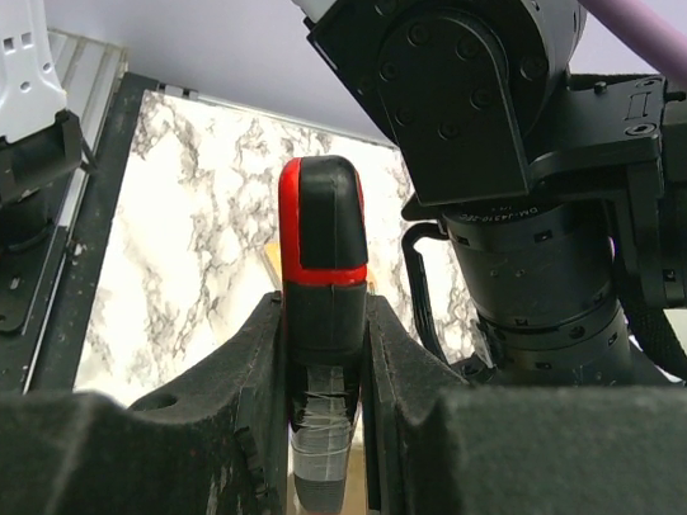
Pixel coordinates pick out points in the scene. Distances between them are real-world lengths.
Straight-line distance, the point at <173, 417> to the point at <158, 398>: 0.5 in.
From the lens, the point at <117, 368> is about 15.9 in away.
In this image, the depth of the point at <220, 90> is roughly 26.4 in.
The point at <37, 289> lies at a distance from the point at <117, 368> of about 3.7 in.
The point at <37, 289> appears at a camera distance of 16.2 in.
